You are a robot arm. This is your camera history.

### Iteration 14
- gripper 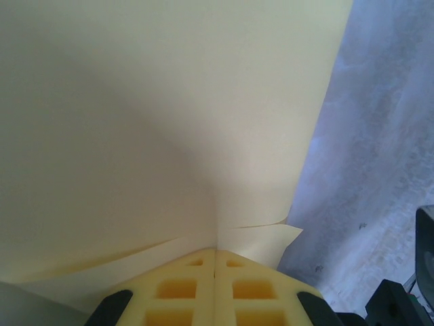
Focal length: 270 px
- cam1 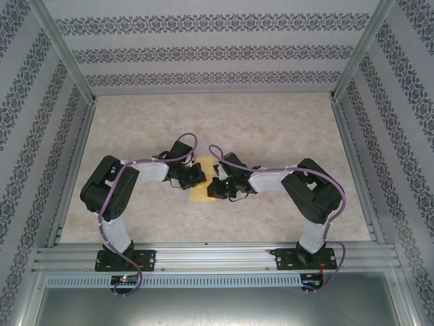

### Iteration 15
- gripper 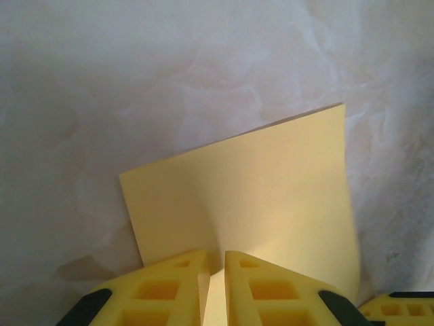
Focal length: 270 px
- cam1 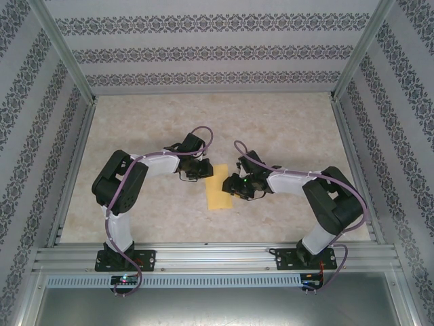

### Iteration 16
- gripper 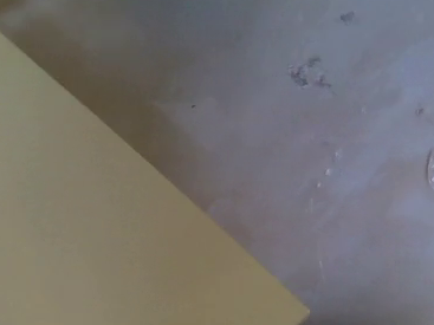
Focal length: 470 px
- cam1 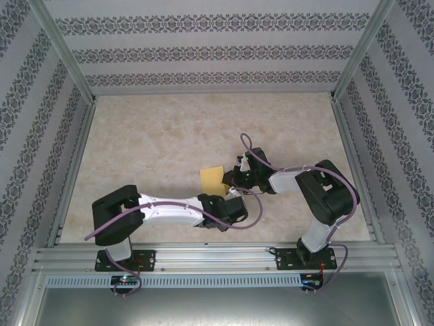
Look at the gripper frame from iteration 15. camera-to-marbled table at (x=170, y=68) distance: 7.3 centimeters
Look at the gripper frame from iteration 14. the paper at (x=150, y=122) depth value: 6.0 centimeters
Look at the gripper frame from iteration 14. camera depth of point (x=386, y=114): 14.5 centimeters
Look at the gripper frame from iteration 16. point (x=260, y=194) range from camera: 11.5 centimeters
